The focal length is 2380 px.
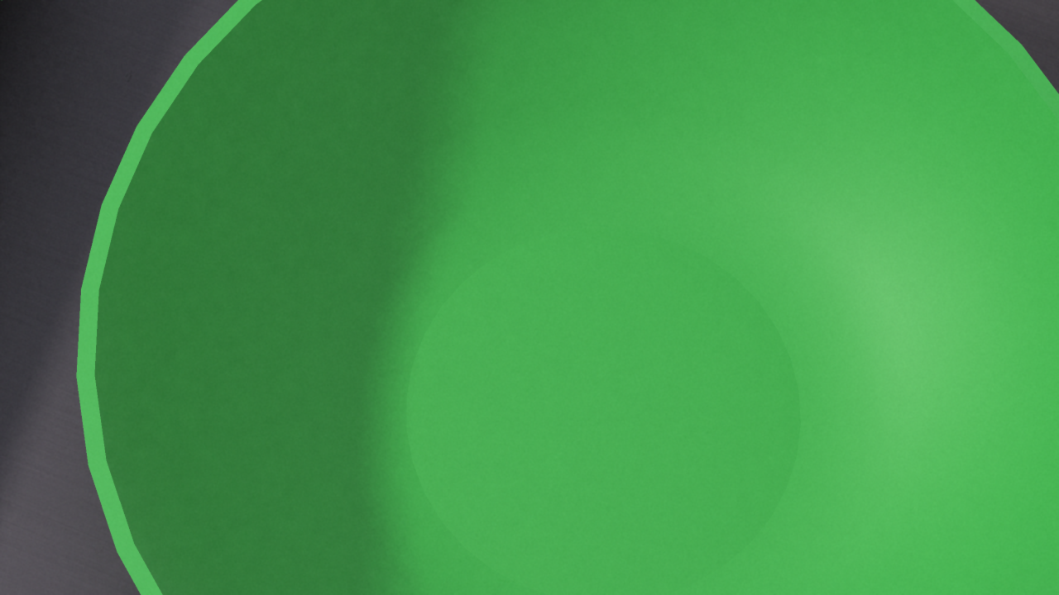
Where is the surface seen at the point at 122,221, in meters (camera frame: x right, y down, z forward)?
(-0.069, -0.013, 0.406)

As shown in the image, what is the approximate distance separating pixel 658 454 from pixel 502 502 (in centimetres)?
3.0

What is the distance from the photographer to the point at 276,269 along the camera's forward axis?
0.437 meters

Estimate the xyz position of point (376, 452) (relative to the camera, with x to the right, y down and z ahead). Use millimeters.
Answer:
(-28, 28, 436)

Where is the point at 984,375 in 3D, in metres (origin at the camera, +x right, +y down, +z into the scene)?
(0.082, 0.014, 0.427)

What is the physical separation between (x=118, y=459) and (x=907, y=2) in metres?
0.161

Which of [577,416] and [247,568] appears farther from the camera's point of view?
[577,416]

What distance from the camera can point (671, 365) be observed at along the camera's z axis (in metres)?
0.443

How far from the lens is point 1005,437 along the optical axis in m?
0.419

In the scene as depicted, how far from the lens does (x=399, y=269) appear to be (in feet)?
1.472

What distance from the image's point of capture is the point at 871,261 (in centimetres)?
44.4

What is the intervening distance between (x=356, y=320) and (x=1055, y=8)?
0.154 metres

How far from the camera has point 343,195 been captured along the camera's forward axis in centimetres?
44.4

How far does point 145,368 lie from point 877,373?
134 mm

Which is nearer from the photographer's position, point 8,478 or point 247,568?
point 247,568

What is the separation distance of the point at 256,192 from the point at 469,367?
0.051 metres

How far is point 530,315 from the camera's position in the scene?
1.466ft

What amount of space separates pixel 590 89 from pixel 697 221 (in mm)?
32

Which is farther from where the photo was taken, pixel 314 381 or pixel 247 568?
pixel 314 381

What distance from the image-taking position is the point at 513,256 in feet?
1.480

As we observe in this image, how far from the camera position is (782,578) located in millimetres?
428
